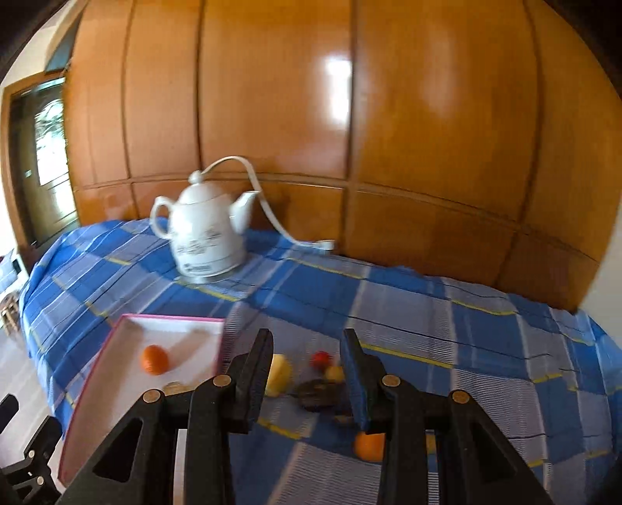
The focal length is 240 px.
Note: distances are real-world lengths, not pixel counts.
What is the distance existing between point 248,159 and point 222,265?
0.25 m

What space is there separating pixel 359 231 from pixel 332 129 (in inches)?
8.58

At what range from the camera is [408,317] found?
36.1 cm

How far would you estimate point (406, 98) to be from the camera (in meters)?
0.31

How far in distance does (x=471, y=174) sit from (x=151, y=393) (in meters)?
0.51

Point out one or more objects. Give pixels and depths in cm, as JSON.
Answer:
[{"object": "checked cloth", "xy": [447, 311], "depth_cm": 37.0}, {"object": "kettle", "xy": [206, 233], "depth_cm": 37.8}]

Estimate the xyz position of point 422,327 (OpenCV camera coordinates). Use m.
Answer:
(0.186, 0.090, 0.343)

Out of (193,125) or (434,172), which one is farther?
(193,125)

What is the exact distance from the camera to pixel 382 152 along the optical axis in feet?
1.28

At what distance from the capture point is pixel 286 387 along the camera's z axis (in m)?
0.26

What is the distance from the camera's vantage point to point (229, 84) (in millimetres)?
393

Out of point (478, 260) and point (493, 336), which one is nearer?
point (493, 336)

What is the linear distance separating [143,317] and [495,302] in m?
0.65

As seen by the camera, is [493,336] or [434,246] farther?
[434,246]

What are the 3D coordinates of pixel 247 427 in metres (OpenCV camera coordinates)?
(-0.019, 0.050, 0.063)

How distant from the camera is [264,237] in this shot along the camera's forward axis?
56.1cm

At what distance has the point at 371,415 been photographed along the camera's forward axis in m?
0.07

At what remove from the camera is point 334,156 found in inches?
16.77
